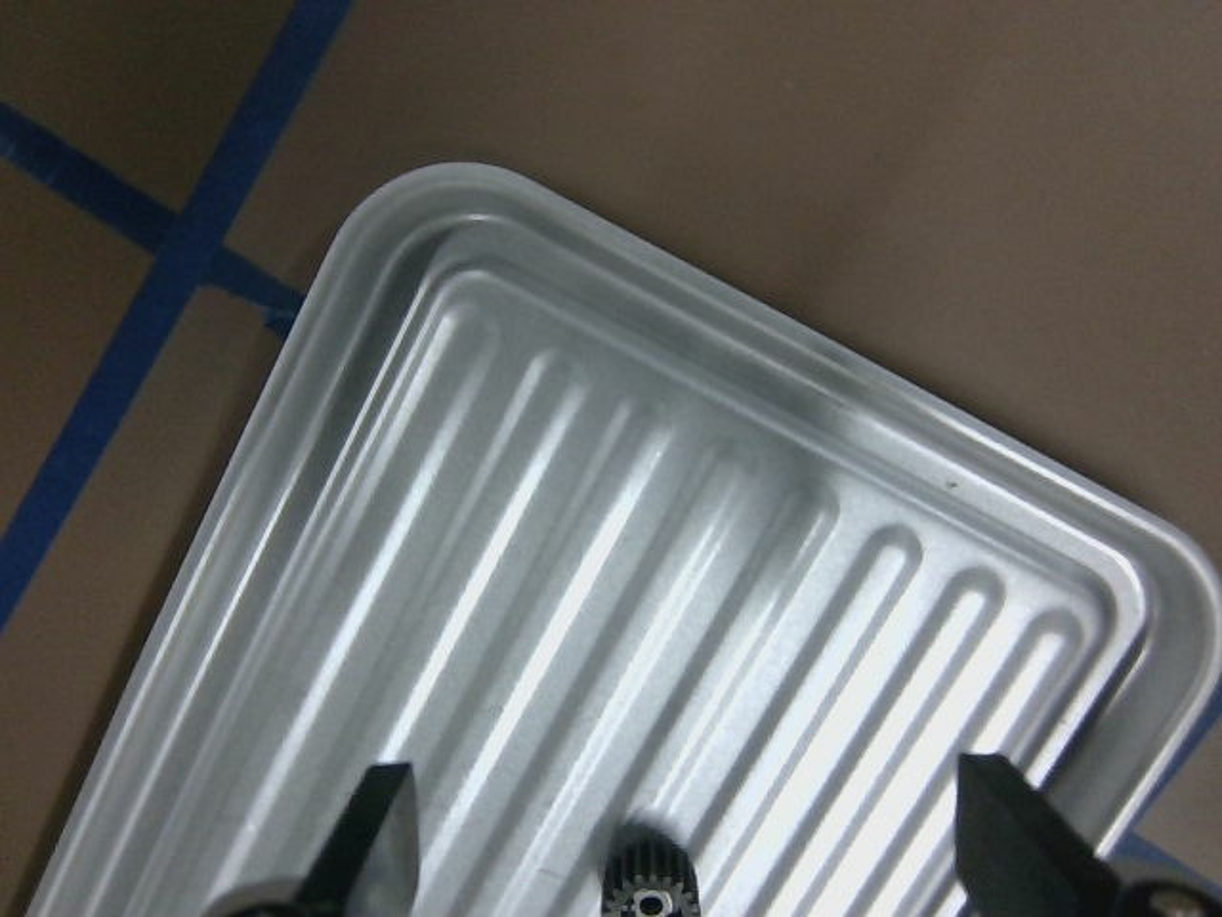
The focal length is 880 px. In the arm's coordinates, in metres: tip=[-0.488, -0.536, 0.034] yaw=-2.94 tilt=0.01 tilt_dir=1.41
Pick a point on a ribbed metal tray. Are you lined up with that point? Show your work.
Ribbed metal tray: pixel (569, 533)
Where the gripper would land: (671, 708)
Error right in the image: about -0.022 m
Error up in the image: about 0.039 m
Image right, in the arm's axes = (cos(yaw), sin(yaw)) = (cos(-2.94), sin(-2.94)) = (-0.980, -0.200)
Image up, in the arm's axes = (-sin(yaw), cos(yaw)) = (0.200, -0.980)
Move = error right * image right + error up * image up = -0.022 * (-0.980, -0.200) + 0.039 * (0.200, -0.980) = (0.029, -0.034) m
Goal = tip + move = (-0.488, -0.536) + (0.029, -0.034) = (-0.459, -0.570) m
Length of the move = sqrt(0.029^2 + (-0.034)^2) = 0.045 m
Lined up (within 0.02 m)? 0.045 >= 0.02, so no
